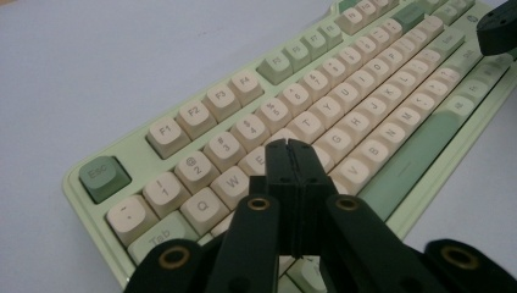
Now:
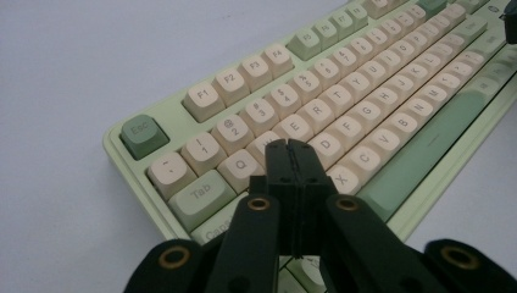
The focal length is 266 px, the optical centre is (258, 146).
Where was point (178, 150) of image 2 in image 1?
[139, 192]
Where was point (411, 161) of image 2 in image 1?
[380, 194]
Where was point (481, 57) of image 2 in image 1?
[456, 74]
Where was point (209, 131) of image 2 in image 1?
[171, 170]
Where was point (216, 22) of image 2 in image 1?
[191, 40]
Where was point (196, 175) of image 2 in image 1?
[158, 217]
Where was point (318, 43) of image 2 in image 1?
[289, 66]
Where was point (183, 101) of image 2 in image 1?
[146, 137]
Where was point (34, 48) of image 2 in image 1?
[3, 75]
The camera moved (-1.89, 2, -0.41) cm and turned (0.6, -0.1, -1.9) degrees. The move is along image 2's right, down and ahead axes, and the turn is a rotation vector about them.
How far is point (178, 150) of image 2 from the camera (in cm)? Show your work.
In image 1: (139, 192)
Lens distortion: small
Corrected for the turn = (139, 192) rotated by (-0.6, 0.1, 1.9) degrees = (138, 191)
Parallax in y = 191 - 150 = 41 px
Pixels from centre = 191 - 146 = 45 px
Depth = (focal length × move down - pixels from centre × move ahead) / parallax = (266 × 2 - 45 × (-0.41)) / 41 = (532 - (-18.45)) / 41 = 550.45 / 41 = 13.4 cm
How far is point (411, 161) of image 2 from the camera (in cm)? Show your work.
In image 1: (380, 194)
Lens distortion: small
Corrected for the turn = (380, 194) rotated by (-0.6, 0.1, 1.9) degrees = (379, 201)
Parallax in y = 201 - 161 = 40 px
Pixels from centre = 201 - 146 = 55 px
Depth = (focal length × move down - pixels from centre × move ahead) / parallax = (266 × 2 - 55 × (-0.41)) / 40 = (532 - (-22.55)) / 40 = 554.55 / 40 = 13.9 cm
